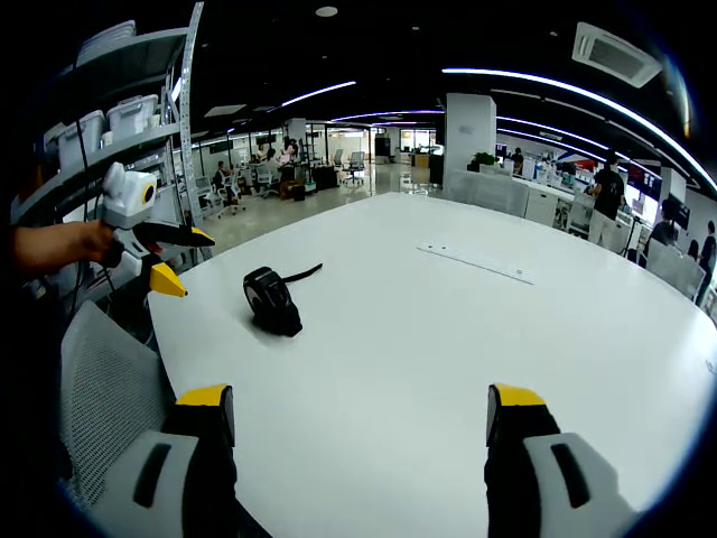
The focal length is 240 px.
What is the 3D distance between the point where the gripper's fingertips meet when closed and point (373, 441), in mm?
121

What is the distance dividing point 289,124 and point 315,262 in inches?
245.47

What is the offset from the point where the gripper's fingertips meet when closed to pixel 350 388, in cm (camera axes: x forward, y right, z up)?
(12.6, -1.8, -6.6)

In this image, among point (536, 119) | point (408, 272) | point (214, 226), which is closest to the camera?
point (408, 272)

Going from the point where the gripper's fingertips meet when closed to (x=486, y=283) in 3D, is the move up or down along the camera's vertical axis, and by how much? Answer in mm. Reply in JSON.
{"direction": "up", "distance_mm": 51}

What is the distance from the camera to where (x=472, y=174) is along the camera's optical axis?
3.297ft

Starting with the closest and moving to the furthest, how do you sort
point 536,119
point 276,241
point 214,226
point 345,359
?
1. point 345,359
2. point 276,241
3. point 214,226
4. point 536,119

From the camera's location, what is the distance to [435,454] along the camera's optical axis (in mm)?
175

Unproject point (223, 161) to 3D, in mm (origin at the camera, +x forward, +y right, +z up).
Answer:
(4860, -3620, 3007)

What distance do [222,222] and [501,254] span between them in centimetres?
420.5

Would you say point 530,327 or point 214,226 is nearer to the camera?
point 530,327

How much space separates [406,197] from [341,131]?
5437mm

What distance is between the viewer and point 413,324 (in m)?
0.34

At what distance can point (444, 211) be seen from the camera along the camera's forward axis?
34.55 inches

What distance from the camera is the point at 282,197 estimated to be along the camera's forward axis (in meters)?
4.54

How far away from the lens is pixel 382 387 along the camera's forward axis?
0.25m

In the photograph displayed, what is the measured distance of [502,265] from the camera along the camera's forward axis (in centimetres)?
48.8

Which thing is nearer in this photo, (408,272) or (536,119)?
(408,272)

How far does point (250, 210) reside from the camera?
4035mm

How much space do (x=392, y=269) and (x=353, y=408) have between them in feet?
1.01

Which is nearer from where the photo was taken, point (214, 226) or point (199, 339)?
point (199, 339)

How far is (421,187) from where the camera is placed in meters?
4.78

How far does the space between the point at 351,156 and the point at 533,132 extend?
494.3 cm

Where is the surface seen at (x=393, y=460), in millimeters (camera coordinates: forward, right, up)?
(175, 30, -173)

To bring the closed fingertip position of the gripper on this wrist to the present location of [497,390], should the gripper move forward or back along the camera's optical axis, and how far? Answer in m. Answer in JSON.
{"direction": "back", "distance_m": 0.038}

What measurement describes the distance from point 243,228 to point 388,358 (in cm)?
347.4

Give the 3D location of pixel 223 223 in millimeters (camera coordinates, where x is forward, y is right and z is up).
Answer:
(3492, -2386, 924)
